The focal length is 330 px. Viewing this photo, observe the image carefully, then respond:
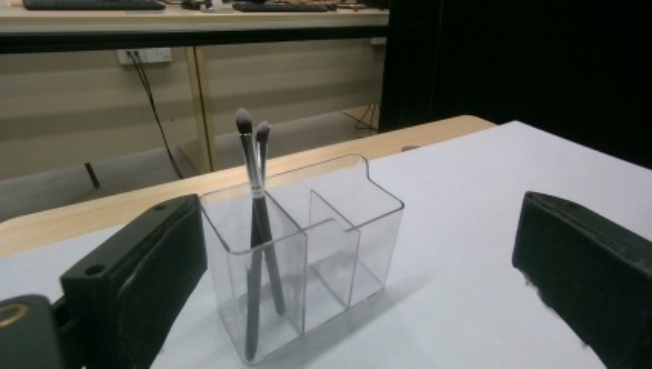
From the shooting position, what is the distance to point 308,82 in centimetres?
164.8

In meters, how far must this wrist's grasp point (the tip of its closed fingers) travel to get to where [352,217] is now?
0.16

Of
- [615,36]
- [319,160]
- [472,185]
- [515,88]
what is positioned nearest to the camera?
[472,185]

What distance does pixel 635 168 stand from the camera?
49.9 centimetres

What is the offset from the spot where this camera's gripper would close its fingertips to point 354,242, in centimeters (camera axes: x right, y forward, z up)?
(0.8, 10.3, -3.1)

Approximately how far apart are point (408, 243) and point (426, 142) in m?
0.31

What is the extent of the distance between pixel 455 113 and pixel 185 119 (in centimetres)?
114.2

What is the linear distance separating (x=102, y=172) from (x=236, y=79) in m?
0.85

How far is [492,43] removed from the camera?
3.885 feet

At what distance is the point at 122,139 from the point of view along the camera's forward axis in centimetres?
125.7

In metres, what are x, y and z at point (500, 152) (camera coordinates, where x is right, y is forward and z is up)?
(0.275, 0.520, 0.048)

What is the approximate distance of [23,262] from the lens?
279mm

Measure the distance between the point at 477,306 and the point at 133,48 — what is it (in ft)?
3.12

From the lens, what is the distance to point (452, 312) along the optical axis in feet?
0.86

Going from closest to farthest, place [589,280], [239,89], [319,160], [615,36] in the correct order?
[589,280] < [319,160] < [615,36] < [239,89]

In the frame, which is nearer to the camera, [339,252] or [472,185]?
[339,252]

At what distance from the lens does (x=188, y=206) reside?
0.276ft

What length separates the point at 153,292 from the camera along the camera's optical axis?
67 millimetres

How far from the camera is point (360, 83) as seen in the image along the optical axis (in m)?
1.85

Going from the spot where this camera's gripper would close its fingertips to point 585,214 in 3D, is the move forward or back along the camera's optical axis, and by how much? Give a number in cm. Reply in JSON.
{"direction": "back", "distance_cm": 3.6}

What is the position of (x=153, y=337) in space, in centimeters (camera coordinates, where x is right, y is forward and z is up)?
(-3.5, 6.7, -3.1)

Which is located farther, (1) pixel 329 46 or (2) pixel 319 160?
(1) pixel 329 46

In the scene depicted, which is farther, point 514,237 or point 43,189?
point 43,189

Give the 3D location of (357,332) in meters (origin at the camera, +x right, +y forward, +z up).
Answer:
(0.024, 0.242, -0.109)

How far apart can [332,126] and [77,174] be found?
1431mm

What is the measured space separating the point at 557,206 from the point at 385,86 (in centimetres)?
144.2

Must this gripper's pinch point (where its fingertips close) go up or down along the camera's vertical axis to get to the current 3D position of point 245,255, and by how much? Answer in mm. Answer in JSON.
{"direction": "down", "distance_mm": 29}
